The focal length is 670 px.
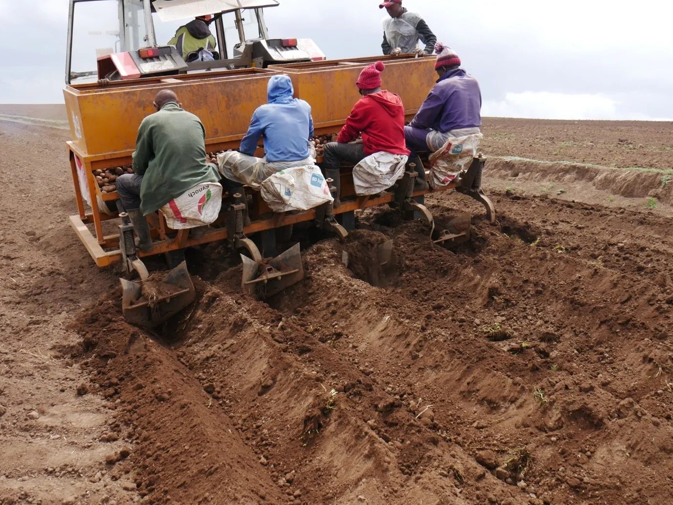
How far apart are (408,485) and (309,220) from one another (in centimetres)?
386

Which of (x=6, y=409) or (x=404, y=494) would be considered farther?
(x=6, y=409)

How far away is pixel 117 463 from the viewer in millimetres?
3682

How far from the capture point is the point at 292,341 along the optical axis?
186 inches

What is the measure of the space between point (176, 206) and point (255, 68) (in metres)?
2.68

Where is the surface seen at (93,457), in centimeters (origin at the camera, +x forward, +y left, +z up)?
(372, 135, -114)

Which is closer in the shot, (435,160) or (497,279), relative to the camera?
(497,279)

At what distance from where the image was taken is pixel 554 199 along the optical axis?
8.66 meters

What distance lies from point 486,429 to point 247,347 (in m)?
1.74

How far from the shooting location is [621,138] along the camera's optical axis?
12.6 metres

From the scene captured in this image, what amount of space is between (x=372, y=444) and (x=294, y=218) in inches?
122

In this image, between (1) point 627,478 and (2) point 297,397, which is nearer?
(1) point 627,478

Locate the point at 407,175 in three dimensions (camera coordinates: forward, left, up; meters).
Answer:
(6.70, -0.71, 0.77)

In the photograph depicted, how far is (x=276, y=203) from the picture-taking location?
18.9 ft

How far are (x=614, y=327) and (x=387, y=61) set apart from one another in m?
3.85

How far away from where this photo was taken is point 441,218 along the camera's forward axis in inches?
275

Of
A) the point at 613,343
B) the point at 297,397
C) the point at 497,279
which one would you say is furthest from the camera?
the point at 497,279

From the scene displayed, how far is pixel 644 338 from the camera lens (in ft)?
15.5

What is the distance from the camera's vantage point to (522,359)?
454 centimetres

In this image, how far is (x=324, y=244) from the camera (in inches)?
238

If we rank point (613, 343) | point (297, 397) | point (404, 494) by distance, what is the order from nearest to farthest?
point (404, 494) < point (297, 397) < point (613, 343)

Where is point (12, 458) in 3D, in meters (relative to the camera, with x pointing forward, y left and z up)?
(3.65, 1.76, -1.12)

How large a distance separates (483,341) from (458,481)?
4.92ft
